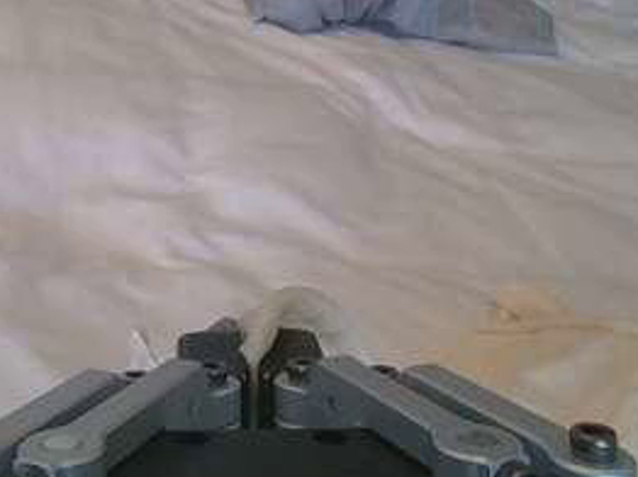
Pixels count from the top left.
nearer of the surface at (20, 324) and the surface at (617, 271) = The surface at (20, 324).
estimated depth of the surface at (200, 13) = 1107 mm.
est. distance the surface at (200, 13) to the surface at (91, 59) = 303 mm.
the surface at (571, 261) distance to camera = 644 mm.
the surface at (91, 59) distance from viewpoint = 830 mm.
